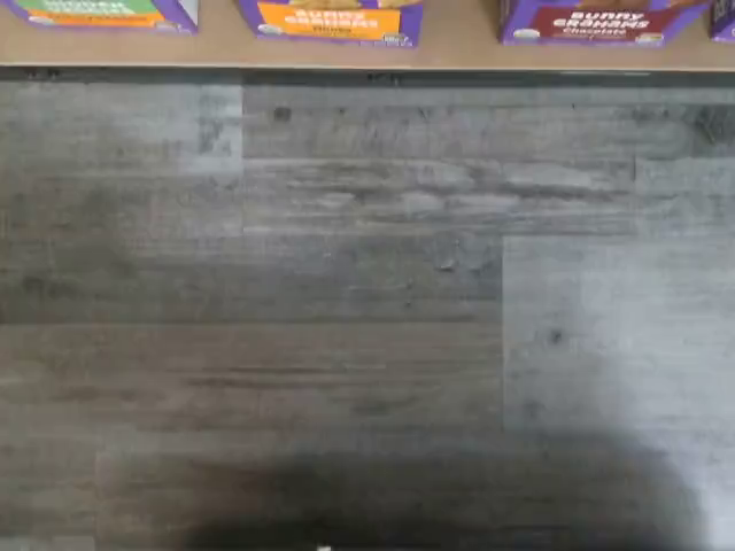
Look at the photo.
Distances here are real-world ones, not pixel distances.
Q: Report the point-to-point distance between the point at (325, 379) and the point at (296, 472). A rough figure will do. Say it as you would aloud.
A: Nine centimetres
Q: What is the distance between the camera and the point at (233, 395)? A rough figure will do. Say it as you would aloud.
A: Sixty-six centimetres
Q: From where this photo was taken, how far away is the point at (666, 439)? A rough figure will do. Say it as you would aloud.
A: Sixty-six centimetres
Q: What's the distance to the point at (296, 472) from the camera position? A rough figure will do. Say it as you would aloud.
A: Sixty-six centimetres
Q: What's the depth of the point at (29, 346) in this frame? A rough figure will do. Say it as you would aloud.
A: Sixty-six centimetres
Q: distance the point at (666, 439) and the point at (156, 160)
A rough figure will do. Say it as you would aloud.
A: Fifty-five centimetres
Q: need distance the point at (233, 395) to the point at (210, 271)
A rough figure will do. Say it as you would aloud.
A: Twelve centimetres
